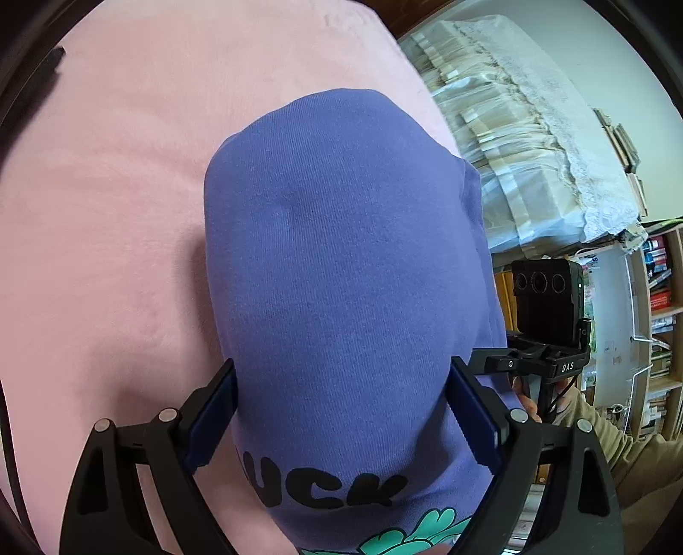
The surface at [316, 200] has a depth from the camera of 9 cm.
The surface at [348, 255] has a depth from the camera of 9 cm.
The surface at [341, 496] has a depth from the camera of 8 cm.
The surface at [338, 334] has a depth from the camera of 9 cm.
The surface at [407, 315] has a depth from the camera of 9 cm.
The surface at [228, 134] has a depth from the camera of 22 cm.
